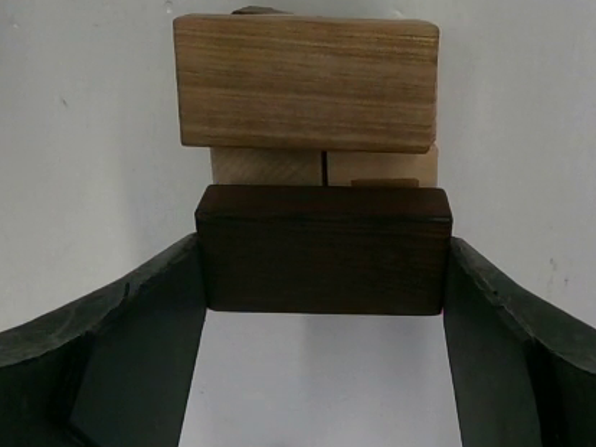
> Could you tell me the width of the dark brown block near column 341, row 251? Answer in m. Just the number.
0.030
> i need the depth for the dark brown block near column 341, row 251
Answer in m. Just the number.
0.131
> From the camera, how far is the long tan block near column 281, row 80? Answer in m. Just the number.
0.130
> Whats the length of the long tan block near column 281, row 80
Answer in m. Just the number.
0.059
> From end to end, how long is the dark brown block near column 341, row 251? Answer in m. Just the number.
0.057
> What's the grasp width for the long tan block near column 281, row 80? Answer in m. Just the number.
0.030
